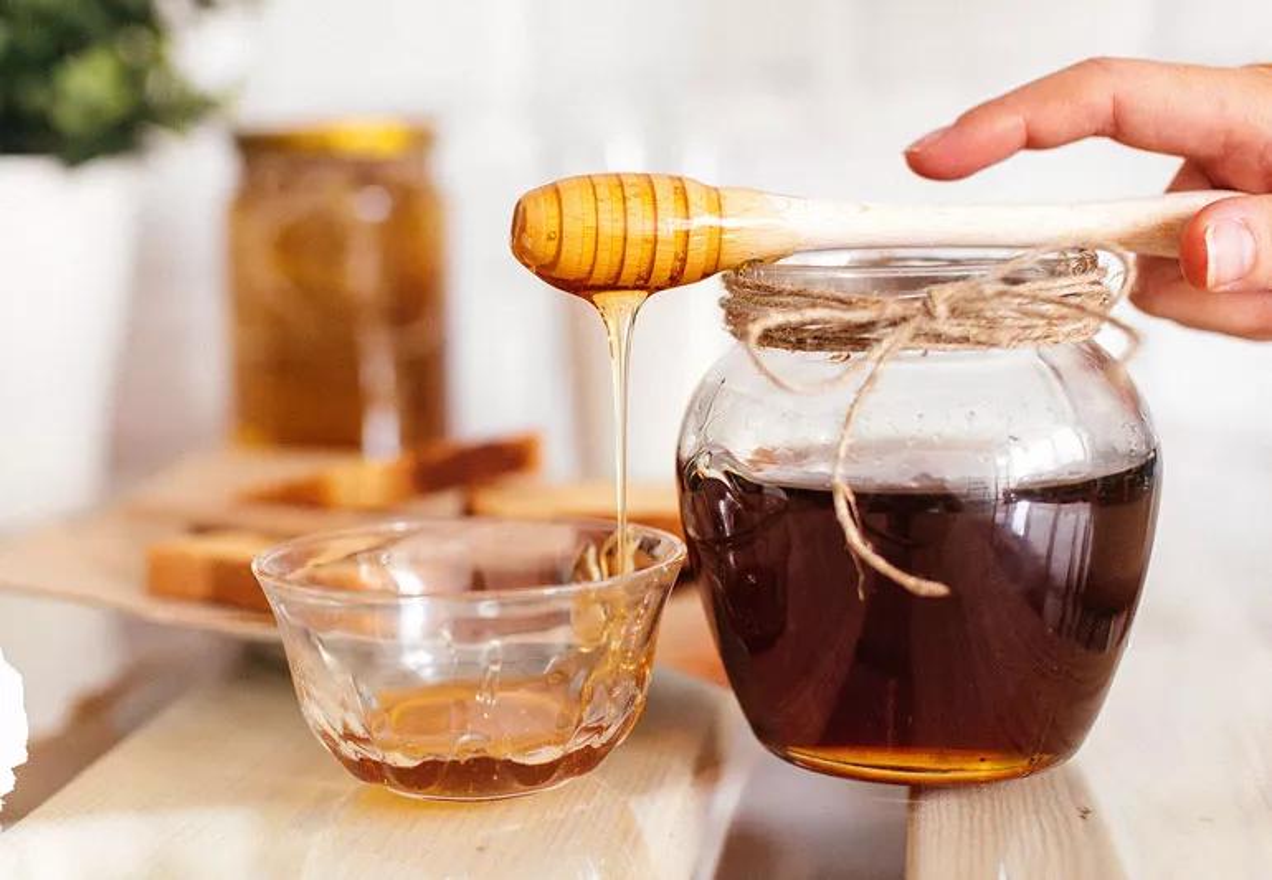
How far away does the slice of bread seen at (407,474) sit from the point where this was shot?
about 0.803 meters
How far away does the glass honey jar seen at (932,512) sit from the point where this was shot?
about 0.505 meters
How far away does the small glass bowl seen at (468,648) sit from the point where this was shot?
about 0.528 meters
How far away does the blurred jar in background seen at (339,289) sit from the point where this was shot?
about 0.913 meters
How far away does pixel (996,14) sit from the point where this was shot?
about 0.948 meters
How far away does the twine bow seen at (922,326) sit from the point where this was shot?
about 0.499 meters
